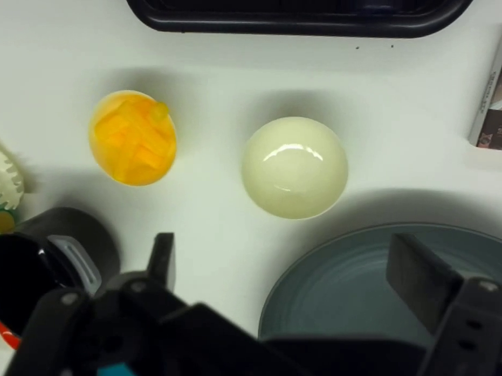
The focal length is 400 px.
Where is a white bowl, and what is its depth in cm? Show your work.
Location: (294, 158)
Endpoints: (242, 168), (348, 168)
Size in pixels = 348 − 242 = 106 px
Real size ≈ 8.7 cm
Distance from the camera = focal length × real size / size in pixels = 400 × 8.7 / 106 = 32.8 cm
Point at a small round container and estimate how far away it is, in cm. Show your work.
Location: (133, 143)
Endpoints: (130, 90), (135, 185)
Size in pixels = √((135 − 130)² + (185 − 90)²) = 95 px
Real size ≈ 8.0 cm
Distance from the camera = focal length × real size / size in pixels = 400 × 8.0 / 95 = 33.7 cm
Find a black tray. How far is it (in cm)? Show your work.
Location: (344, 18)
Endpoints: (139, 19), (455, 19)
Size in pixels = 455 − 139 = 316 px
Real size ≈ 21.4 cm
Distance from the camera = focal length × real size / size in pixels = 400 × 21.4 / 316 = 27.1 cm
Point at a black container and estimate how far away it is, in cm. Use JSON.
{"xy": [56, 253], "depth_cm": 34.8}
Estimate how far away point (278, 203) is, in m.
0.344
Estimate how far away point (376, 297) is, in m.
0.364
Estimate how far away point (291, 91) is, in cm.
32.3
